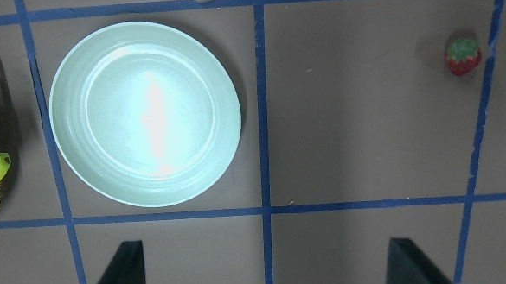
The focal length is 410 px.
- Would the strawberry at (463, 55) be on the left or right hand side of a person facing the camera head-on?
- left
- Seen from the camera, would moving leftward make the gripper's sideways miss of the strawberry at (463, 55) worse?
- yes
